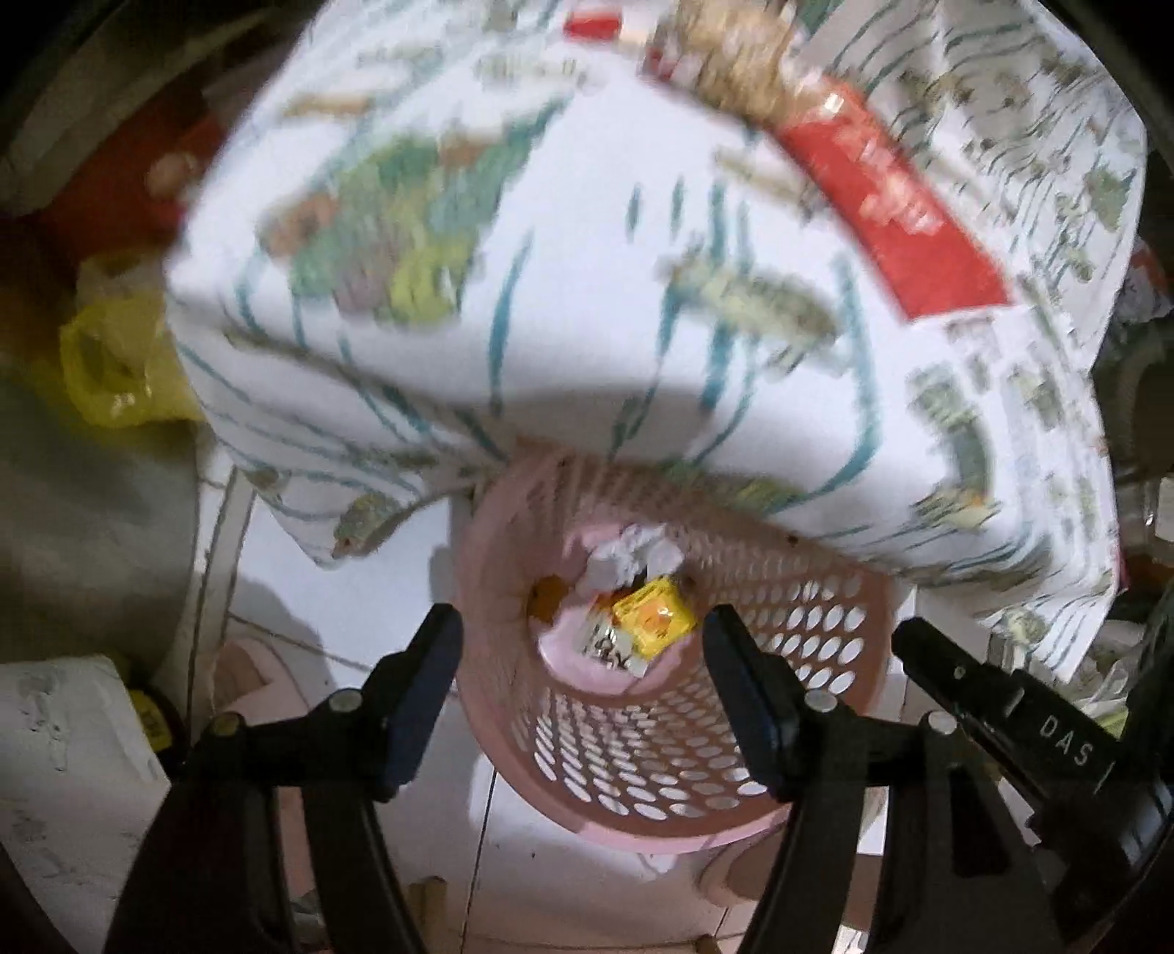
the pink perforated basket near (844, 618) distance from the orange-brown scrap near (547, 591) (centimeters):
24.4
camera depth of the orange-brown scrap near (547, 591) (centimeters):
38.8
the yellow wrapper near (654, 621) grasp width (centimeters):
5.8
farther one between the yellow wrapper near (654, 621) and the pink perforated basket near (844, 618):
yellow wrapper
